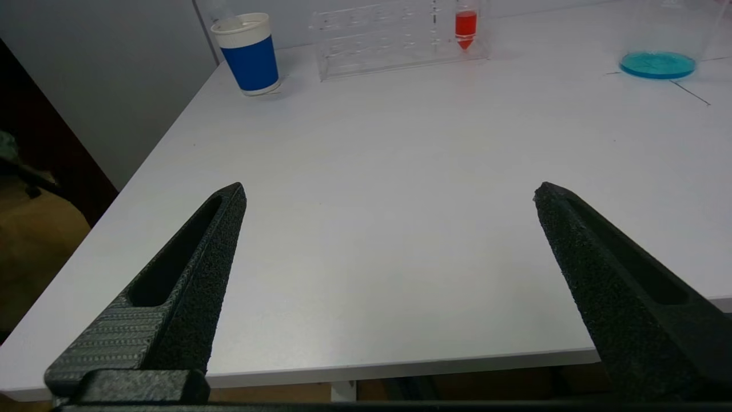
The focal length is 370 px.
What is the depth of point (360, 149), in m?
0.385
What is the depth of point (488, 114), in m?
0.400
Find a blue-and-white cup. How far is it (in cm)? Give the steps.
Location: (242, 32)
Opposite edges: (226, 59), (273, 50)
Size in pixels = √((273 − 226)² + (59 − 50)²) = 48 px
True size ≈ 6.4 cm
Depth = focal length × true size / size in pixels = 370 × 6.4 / 48 = 49.3 cm
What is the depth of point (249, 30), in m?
0.469
